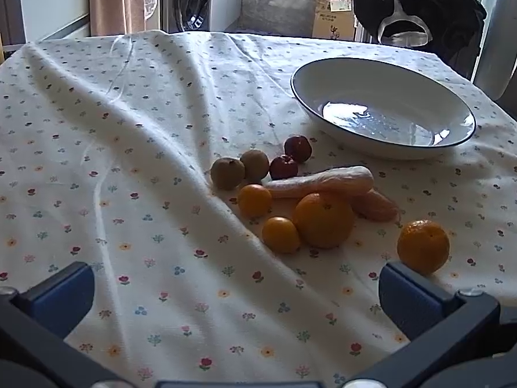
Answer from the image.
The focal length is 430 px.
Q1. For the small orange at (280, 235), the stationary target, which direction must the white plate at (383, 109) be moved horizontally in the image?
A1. left

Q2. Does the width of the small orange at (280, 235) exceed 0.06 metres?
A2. no

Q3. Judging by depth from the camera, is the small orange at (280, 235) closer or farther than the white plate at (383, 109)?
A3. closer

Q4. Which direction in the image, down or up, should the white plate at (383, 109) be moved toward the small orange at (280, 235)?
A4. down

